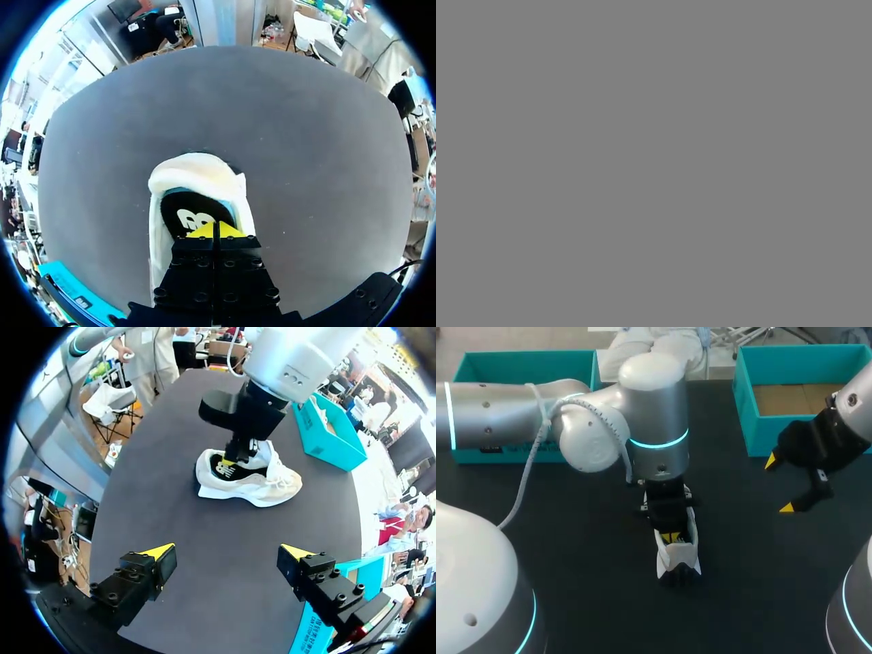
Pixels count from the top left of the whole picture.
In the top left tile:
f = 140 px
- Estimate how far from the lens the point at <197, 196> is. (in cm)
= 8.8
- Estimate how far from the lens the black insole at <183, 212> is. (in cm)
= 9.9
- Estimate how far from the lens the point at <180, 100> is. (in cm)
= 22.1
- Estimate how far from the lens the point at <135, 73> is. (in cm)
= 25.3
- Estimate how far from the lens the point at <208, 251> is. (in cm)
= 7.2
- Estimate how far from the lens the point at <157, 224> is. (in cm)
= 10.3
